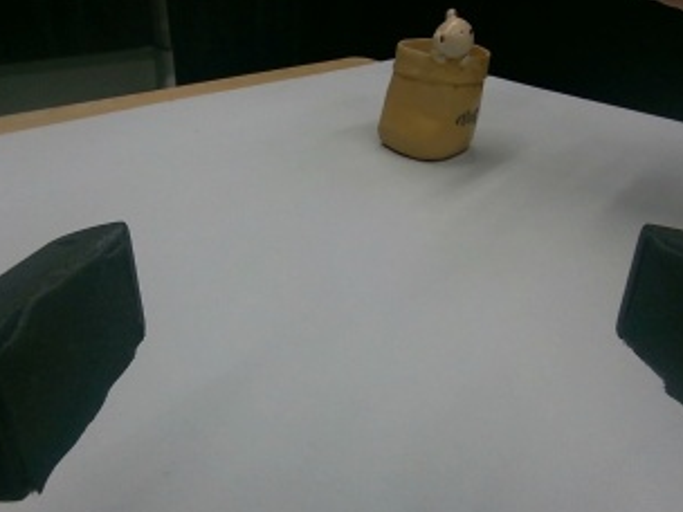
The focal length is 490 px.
Estimate the camera's range to the point at [329, 445]. Use cm.

17.1cm

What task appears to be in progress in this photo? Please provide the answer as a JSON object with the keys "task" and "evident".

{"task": null, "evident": false}

How far does the tan cup-shaped holder at [432, 97] lie from the point of view of this shot, in cm?

36.3cm

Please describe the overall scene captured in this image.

The image shows a broad white surface with a tan, cup-shaped container near its far edge, and a small white figure with dark eyes is visible at the container's rim. Two dark gripper fingers appear at the left and right sides of the frame. The background is mostly dark, with a light brown edge visible along the far left side of the surface.

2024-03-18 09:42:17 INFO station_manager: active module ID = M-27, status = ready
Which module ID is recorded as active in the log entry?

The active module ID recorded in the log entry is M-27.

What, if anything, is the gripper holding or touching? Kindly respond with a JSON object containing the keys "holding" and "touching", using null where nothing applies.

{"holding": null, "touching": null}

